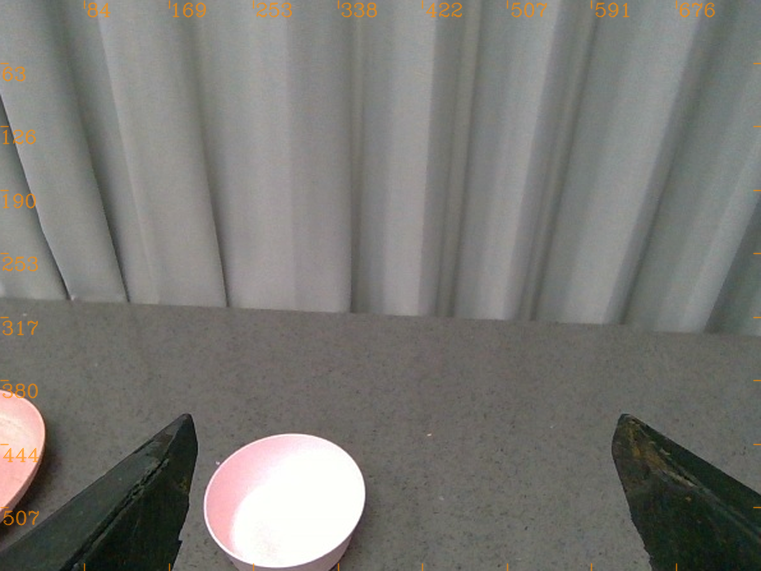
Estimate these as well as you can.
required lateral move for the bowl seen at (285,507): Left
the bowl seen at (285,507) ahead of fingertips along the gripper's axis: 0.215 meters
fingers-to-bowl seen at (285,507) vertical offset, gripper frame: Down: 0.291 meters
